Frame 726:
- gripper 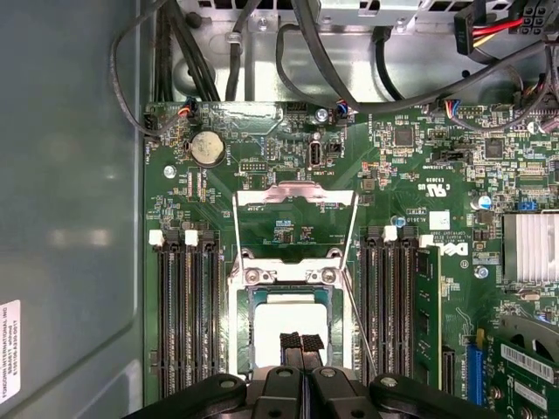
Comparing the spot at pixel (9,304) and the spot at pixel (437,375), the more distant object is the spot at pixel (437,375).
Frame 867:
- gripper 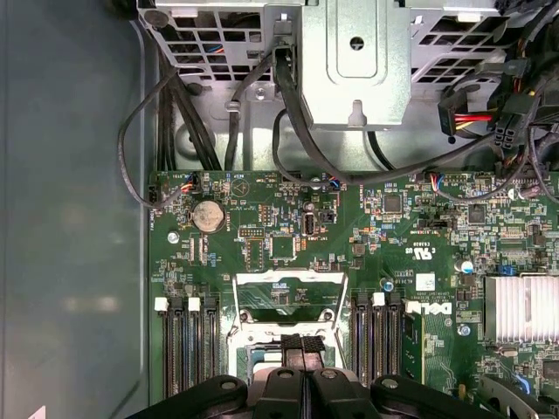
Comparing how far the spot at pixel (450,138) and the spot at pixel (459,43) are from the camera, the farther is the spot at pixel (450,138).
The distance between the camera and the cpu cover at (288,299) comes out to 23.0 cm.
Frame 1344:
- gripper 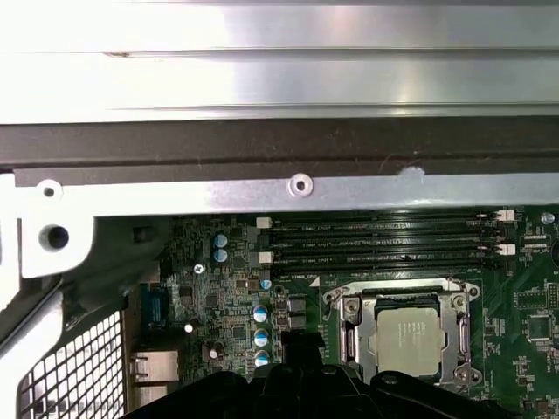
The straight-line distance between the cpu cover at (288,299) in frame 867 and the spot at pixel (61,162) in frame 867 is 15.3 cm.
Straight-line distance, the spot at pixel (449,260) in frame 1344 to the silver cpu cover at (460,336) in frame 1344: 4.8 cm.
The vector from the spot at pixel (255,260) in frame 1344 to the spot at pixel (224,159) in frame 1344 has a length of 14.9 cm.
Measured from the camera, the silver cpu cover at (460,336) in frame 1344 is 21.7 cm away.
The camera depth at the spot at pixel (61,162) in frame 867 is 13.9 cm.
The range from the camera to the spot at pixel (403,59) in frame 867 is 15.1 cm.
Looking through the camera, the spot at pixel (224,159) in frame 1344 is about 6.8 cm away.
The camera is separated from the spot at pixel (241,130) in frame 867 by 24.5 cm.
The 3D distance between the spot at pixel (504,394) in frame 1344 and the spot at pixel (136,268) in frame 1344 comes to 24.3 cm.
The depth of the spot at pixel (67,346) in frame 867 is 14.1 cm.
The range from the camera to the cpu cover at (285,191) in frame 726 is 20.8 cm.
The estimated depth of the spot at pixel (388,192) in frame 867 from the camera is 23.3 cm.
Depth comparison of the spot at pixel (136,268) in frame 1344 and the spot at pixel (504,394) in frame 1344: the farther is the spot at pixel (504,394) in frame 1344.
